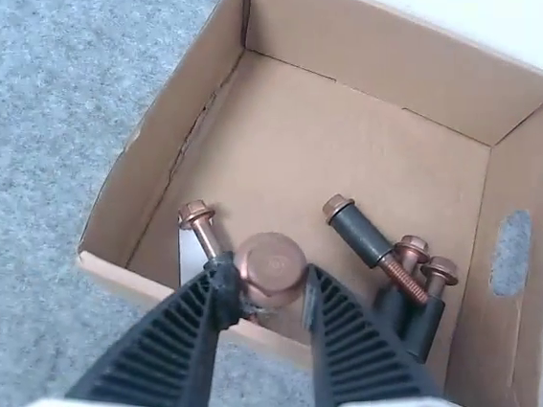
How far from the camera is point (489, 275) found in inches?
9.45

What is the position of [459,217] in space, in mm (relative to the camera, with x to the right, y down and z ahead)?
(122, 9, 276)

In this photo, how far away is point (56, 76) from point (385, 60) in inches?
8.14

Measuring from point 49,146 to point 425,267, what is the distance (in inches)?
8.96

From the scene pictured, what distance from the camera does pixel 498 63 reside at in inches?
9.64

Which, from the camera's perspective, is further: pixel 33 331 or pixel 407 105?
pixel 407 105

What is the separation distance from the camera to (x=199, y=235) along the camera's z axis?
240mm

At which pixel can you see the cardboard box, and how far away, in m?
(403,79), 0.279 m

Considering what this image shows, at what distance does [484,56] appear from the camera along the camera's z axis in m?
0.24

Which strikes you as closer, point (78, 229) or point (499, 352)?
point (499, 352)

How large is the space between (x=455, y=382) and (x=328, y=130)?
16.6 cm

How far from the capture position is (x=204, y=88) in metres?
0.26

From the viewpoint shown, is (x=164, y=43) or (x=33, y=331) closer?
(x=33, y=331)

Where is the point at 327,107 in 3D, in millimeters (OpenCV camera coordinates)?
(38, -65, 293)

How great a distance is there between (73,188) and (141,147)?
0.07 m

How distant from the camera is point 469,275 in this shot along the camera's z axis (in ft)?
0.85

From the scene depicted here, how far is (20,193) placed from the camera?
24.4 centimetres

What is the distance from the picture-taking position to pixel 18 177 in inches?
9.72
